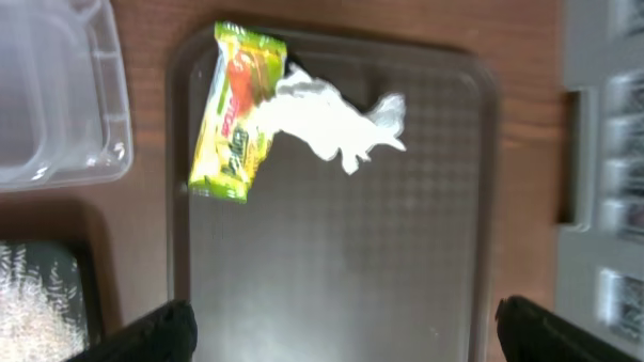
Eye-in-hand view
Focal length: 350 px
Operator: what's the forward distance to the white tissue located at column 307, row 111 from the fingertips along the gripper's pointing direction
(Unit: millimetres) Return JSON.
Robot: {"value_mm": 207}
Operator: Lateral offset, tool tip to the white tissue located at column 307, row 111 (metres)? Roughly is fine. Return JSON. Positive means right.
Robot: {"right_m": -0.03}
